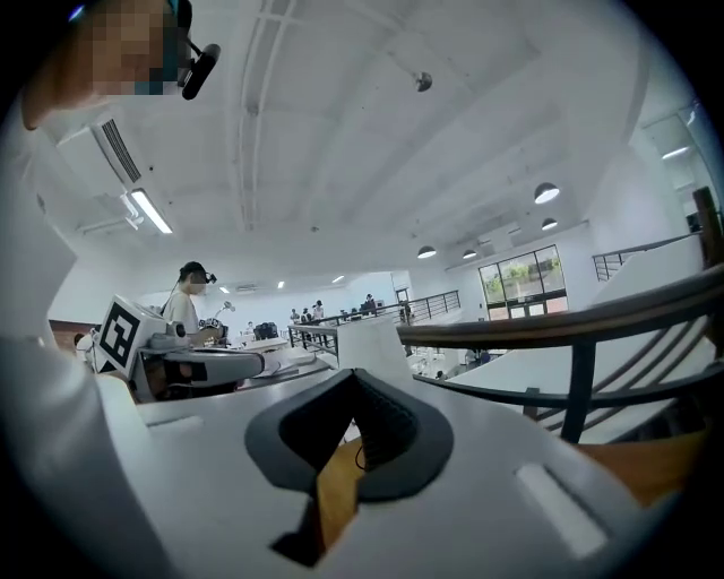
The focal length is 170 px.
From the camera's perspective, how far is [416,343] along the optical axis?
0.59m

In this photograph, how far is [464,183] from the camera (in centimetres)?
320.7

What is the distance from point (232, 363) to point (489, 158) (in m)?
4.39

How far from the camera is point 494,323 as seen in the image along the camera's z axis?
14.72 inches

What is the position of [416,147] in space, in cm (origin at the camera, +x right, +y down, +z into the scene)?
(95.2, -239.6, 236.7)

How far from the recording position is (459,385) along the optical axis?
0.48 m

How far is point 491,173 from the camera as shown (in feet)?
9.14

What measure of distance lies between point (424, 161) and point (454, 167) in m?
0.70

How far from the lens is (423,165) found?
276.4 cm

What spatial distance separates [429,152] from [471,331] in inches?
132.89

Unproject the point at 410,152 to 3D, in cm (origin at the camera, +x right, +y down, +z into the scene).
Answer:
(85.0, -235.7, 245.8)

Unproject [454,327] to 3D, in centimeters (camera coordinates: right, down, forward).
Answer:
(28.1, 12.1, 47.3)

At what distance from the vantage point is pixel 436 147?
2.35 m

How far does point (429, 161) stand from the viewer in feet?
8.69

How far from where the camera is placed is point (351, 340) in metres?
0.31
